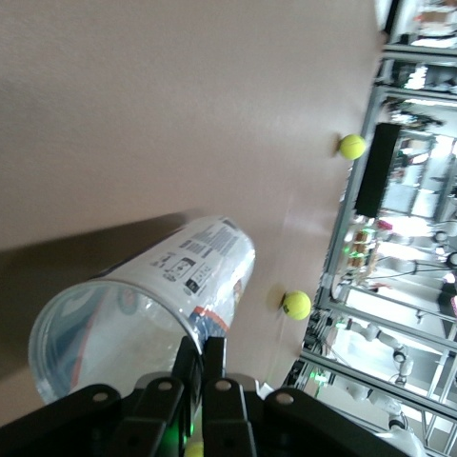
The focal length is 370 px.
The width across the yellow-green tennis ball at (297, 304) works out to 65 mm.
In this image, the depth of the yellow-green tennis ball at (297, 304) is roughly 868 mm.
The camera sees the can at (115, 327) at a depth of 241 mm.
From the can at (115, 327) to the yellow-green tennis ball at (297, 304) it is 680 mm.
